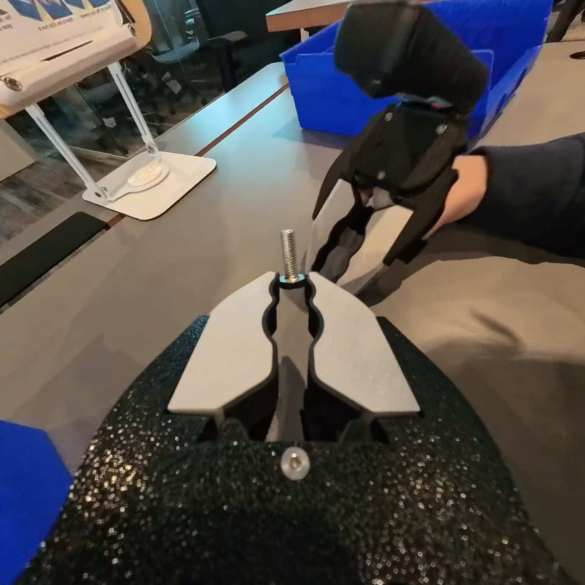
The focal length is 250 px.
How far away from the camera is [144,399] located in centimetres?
6.5

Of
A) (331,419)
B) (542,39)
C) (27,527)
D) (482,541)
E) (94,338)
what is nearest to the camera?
(482,541)

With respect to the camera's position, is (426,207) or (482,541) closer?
(482,541)

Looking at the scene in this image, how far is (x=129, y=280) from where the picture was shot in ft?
0.99

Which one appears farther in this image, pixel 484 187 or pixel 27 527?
pixel 484 187

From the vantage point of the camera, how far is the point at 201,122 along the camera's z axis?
0.56 metres

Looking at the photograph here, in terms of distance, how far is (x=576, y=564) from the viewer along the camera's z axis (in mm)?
121

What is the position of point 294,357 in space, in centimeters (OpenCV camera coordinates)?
(0.1, 5.5, 20.8)

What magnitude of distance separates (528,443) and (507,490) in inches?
5.95

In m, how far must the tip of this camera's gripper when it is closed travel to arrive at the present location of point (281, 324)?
0.09

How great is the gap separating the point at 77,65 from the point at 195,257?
27.1 centimetres

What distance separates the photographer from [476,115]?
0.899ft

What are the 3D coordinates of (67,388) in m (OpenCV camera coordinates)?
(-0.211, 0.090, 0.230)

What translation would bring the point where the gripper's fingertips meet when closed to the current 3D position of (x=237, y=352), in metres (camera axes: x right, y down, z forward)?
(-0.018, 0.028, -0.065)

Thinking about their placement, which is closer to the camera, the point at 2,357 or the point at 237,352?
the point at 237,352

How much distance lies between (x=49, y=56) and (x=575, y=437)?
59.1 cm

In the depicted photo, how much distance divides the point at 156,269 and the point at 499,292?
1.174 feet

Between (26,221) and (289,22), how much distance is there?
2.43 meters

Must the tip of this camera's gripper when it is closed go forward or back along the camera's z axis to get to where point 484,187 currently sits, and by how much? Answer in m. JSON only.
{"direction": "forward", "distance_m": 0.061}

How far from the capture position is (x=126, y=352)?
24.1 cm

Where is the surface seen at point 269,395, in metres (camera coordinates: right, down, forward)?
(-0.007, 0.030, 0.072)

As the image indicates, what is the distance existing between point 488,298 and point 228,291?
0.24m

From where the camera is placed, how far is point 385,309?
218mm

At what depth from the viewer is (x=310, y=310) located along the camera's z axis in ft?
0.33

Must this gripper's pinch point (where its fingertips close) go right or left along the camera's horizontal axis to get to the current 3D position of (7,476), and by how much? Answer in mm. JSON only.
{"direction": "left", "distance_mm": 166}

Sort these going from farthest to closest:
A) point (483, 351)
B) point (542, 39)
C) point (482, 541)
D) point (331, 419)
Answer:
point (542, 39) → point (483, 351) → point (331, 419) → point (482, 541)

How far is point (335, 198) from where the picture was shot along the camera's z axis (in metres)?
0.21
